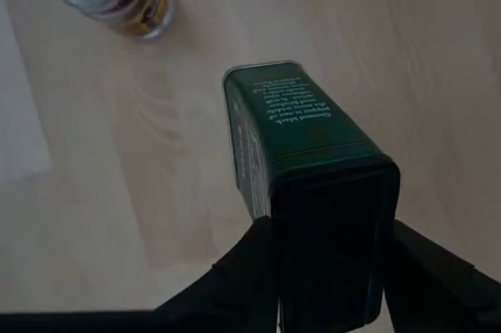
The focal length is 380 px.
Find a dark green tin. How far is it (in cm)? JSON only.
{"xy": [317, 175], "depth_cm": 8.2}
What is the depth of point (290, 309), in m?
0.098
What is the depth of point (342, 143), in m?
0.092
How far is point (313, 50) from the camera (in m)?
0.207
